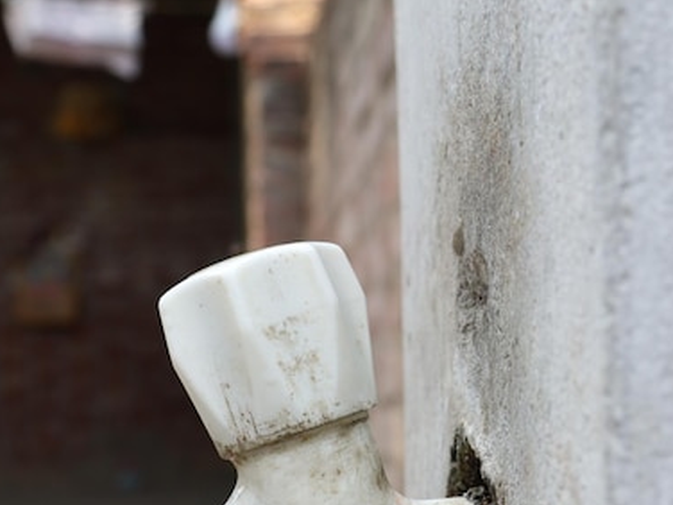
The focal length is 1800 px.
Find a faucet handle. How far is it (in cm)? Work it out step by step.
Location: (271, 344)
Opposite edges: (181, 380), (364, 307)
Apparent size = √((364 − 181)² + (380 − 307)²) = 197 px
Physical size ≈ 5.2 cm
Depth = focal length × physical size ÷ apparent size = 1800 × 5.2 ÷ 197 = 47.5 cm
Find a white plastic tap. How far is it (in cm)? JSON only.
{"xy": [292, 439], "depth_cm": 48.5}
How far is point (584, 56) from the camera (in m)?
0.42
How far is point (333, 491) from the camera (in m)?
0.49
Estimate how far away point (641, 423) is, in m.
0.42
